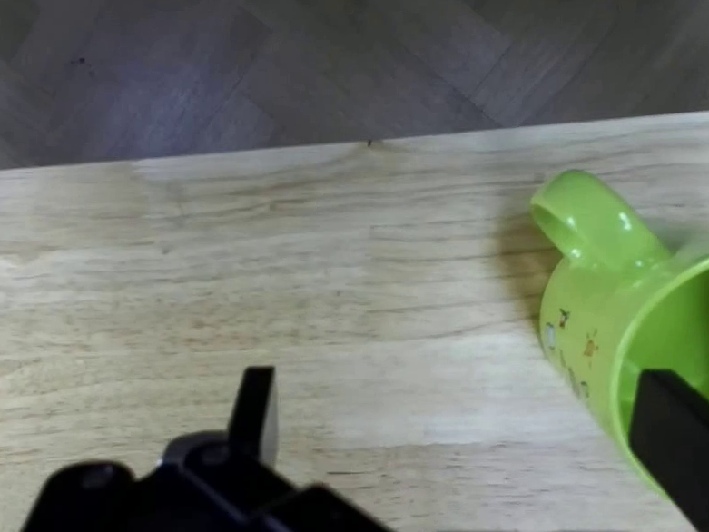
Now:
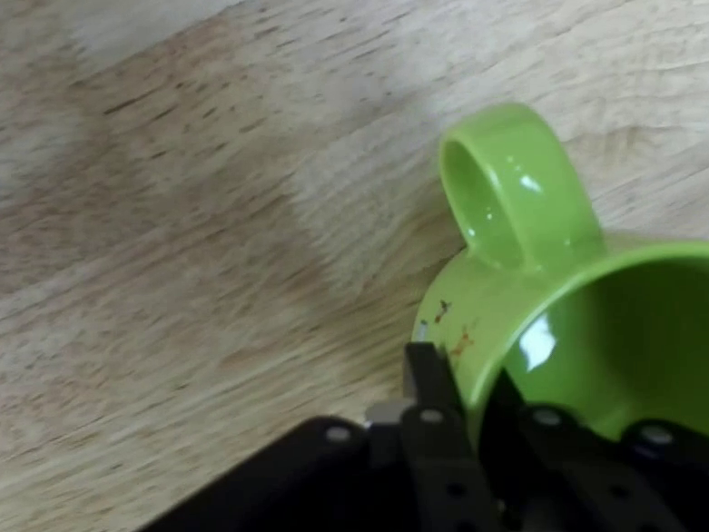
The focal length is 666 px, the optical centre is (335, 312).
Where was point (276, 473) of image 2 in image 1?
on the gripper
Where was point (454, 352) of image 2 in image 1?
on the gripper
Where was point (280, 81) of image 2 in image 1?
[449, 497]
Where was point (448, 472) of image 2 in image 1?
on the gripper
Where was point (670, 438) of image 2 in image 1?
on the gripper
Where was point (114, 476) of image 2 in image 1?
out of view
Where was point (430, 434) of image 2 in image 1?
on the gripper
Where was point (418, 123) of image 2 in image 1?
out of view
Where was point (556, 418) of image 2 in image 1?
on the gripper
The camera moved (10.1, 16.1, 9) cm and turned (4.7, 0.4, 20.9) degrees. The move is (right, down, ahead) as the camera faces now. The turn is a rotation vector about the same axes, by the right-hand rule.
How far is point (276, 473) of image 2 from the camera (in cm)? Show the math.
Match in image 1: it moves with the camera, so can't triangulate
Depth by eye ≈ 10.9 cm
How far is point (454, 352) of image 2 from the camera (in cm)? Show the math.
Match in image 1: it moves with the camera, so can't triangulate
Depth by eye ≈ 15.5 cm
